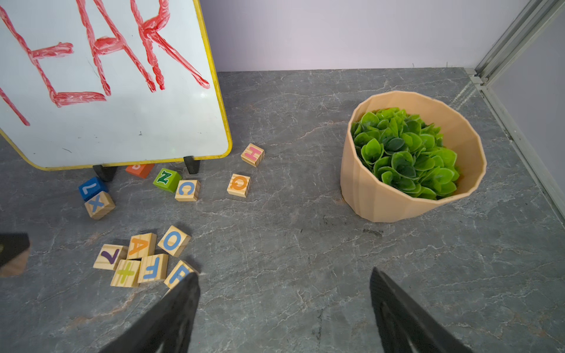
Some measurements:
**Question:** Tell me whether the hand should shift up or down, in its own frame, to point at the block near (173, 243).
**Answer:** To aim directly at the block near (173, 243), the end effector must shift, in its own frame, down.

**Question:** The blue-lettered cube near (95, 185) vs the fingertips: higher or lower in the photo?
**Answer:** The blue-lettered cube near (95, 185) is higher in the photo.

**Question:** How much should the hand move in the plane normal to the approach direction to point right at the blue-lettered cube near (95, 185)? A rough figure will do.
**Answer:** To line the gripper up with the blue-lettered cube near (95, 185) in its own frame, it should move 31 cm to the left and 8 cm down.

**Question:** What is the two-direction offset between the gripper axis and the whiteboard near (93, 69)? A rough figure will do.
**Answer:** You'd go 25 cm to the left and 8 cm up.

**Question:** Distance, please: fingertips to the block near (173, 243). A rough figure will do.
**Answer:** Estimated at 24 cm.

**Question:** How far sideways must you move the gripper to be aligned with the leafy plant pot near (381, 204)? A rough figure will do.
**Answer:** Best guess: 11 cm to the right.

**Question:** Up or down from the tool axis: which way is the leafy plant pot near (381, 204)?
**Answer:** In gripper coordinates, pointing straight at the leafy plant pot near (381, 204) requires the gripper to move down.

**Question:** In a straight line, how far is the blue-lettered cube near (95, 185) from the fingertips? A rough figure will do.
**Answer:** Roughly 39 cm.

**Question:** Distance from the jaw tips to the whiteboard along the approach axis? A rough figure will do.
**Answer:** It's 22 cm.

